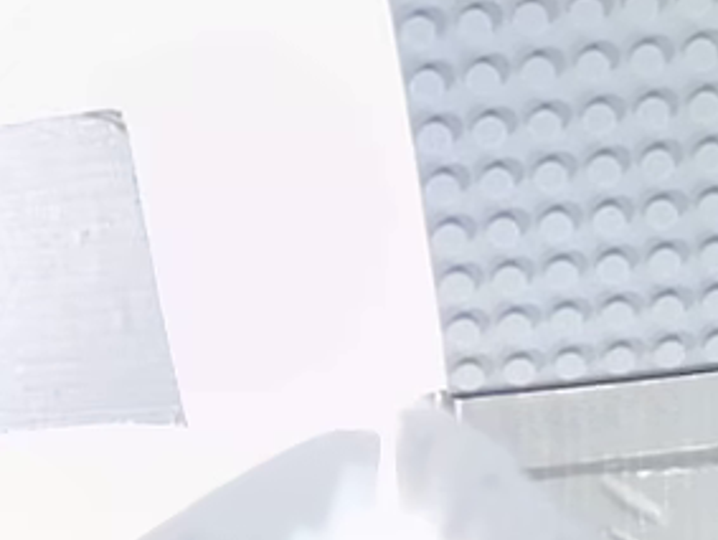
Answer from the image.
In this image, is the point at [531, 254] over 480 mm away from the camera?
Nope.
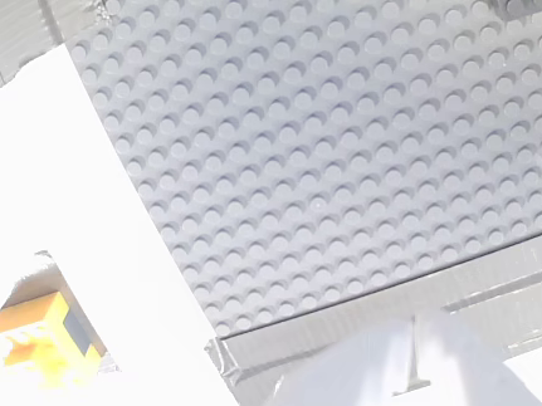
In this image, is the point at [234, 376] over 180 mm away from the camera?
Yep.
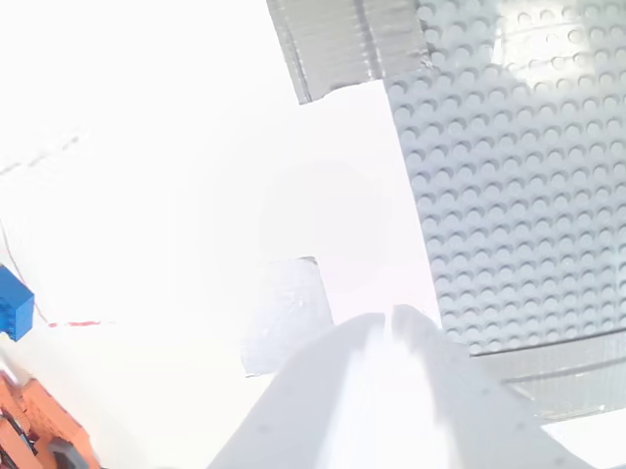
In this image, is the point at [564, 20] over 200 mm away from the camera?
Nope.
